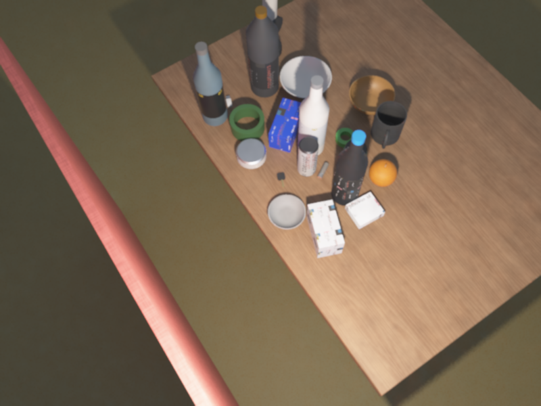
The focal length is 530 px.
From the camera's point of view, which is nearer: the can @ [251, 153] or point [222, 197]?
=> The can @ [251, 153]
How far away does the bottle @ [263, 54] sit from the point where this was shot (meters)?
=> 1.42 m
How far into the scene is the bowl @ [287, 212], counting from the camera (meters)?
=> 1.44 m
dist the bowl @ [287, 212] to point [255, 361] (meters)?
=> 0.75 m
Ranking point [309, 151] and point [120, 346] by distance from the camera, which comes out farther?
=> Point [120, 346]
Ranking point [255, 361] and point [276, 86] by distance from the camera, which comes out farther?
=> Point [255, 361]
